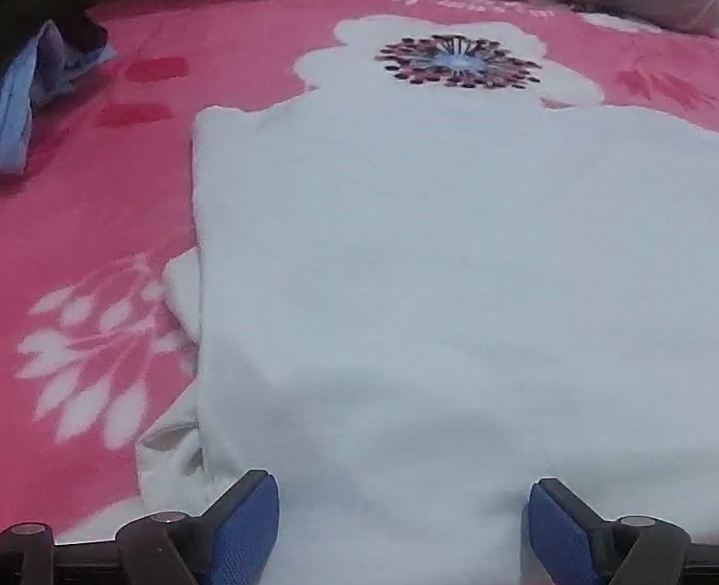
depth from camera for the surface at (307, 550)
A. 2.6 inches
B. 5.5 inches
B.

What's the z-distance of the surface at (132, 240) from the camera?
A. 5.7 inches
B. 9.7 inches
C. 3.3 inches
B.

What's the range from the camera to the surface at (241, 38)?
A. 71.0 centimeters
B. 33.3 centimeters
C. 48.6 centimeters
C.

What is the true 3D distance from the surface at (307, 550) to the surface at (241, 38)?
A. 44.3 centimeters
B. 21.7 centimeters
A.

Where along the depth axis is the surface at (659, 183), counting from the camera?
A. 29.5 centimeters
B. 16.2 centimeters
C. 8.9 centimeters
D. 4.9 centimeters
A.

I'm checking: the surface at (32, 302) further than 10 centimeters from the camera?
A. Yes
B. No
A.

